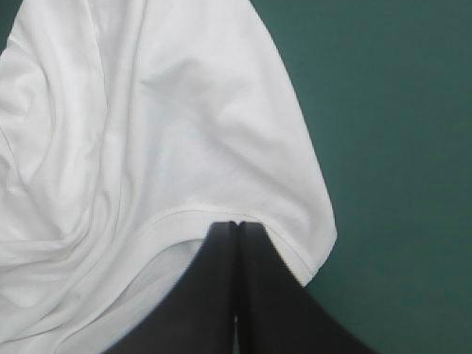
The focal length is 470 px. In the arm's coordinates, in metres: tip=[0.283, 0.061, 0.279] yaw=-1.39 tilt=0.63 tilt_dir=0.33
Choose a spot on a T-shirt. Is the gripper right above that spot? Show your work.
T-shirt: at (120, 116)
Spot straight below the gripper: (262, 255)
Gap right in the image ≈ -0.103 m
Gap up in the image ≈ 0.095 m
Image right, in the arm's axes = (cos(yaw), sin(yaw)) = (cos(-1.39), sin(-1.39)) = (0.180, -0.984)
Image up, in the arm's axes = (-sin(yaw), cos(yaw)) = (0.984, 0.180)
Move = gap right × image right + gap up × image up = -0.103 × (0.180, -0.984) + 0.095 × (0.984, 0.180) = (0.075, 0.118) m
Target = tip + move = (0.283, 0.061) + (0.075, 0.118) = (0.358, 0.179) m
Distance to move = √(0.075² + 0.118²) = 0.140 m
Lined up (within 0.02 m)? 0.140 ≥ 0.02, so no
